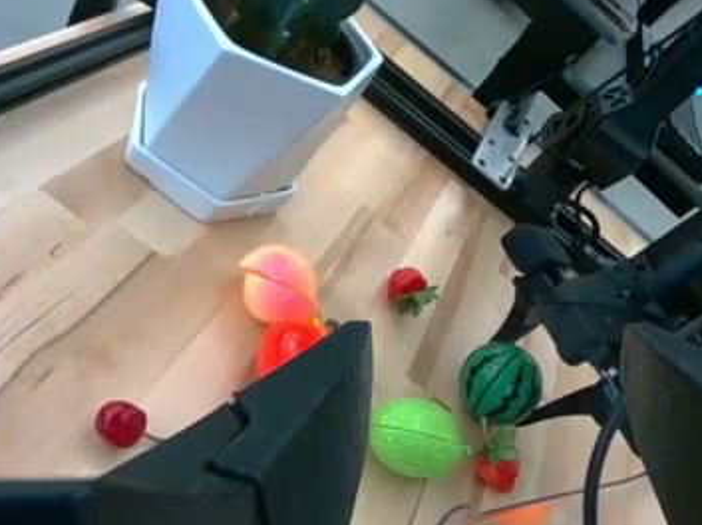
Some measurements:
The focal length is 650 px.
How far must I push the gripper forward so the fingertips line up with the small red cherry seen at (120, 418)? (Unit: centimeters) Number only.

17.1

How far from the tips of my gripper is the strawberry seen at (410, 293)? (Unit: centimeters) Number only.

39.8

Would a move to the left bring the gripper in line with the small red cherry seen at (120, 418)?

Yes

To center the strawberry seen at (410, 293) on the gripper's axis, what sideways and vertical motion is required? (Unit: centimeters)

3.5 left and 15.8 down

